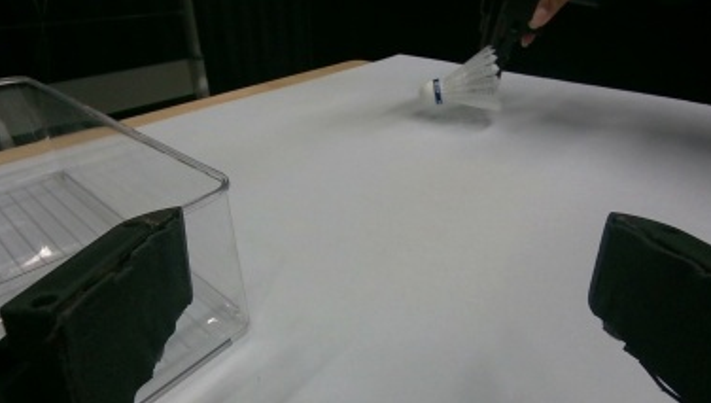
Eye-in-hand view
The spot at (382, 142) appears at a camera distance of 39.5 cm.
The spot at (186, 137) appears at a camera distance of 40.2 cm.
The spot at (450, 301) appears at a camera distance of 21.2 cm.
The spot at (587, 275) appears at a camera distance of 23.1 cm.
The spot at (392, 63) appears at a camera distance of 67.3 cm.
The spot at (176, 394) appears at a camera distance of 16.6 cm.
